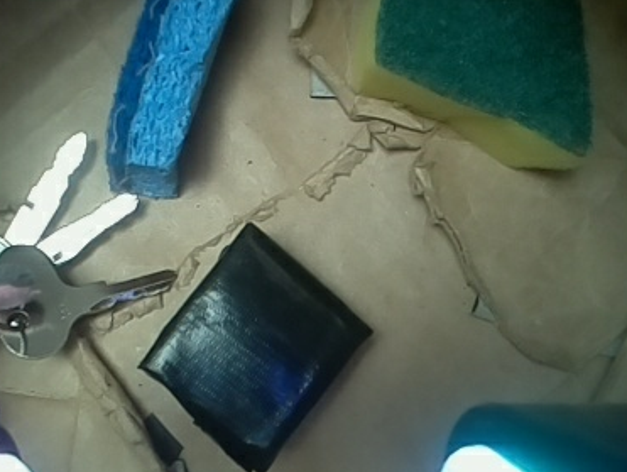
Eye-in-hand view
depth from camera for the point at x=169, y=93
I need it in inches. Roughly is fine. I'd say 5 inches.
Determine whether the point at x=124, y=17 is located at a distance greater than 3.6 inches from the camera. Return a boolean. True
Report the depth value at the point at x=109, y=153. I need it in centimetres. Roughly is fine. I'd say 14 centimetres.
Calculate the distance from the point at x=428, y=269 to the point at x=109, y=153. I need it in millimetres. It's about 94 millimetres.
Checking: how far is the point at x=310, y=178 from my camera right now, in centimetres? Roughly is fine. Depth: 17 centimetres.
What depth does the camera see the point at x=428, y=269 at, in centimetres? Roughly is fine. About 17 centimetres.
